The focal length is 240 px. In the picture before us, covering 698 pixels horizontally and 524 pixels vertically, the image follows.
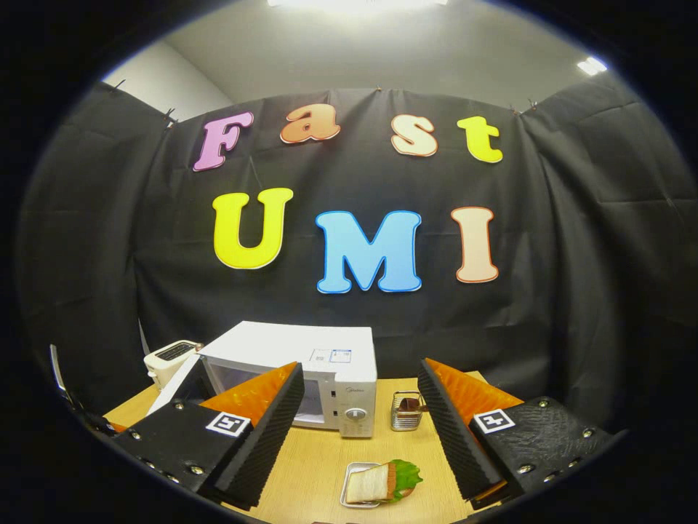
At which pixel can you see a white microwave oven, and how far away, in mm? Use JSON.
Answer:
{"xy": [336, 372], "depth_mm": 411}

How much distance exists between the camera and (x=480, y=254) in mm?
756

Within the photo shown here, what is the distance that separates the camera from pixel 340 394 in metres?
0.390

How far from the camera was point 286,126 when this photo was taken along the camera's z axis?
74.1 cm

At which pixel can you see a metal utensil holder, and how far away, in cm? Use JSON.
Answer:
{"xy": [406, 411], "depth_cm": 43.8}

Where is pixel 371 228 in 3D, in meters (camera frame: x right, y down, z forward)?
(0.074, -0.128, 0.769)

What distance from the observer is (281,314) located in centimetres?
76.4

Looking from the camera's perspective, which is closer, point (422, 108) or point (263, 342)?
point (263, 342)

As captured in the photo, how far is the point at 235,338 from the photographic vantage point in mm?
543

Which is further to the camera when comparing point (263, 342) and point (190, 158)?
point (190, 158)

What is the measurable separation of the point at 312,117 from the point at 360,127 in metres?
0.199

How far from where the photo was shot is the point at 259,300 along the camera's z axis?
761 mm

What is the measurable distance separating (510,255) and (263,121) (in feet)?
3.812

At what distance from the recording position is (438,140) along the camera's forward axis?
75.7cm

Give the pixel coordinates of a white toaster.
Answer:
[169,358]

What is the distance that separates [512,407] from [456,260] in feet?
2.531

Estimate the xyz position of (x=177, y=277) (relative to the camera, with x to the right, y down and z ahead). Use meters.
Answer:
(-0.693, 0.066, 0.745)

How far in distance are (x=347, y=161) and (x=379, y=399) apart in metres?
0.904

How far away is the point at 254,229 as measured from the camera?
753mm
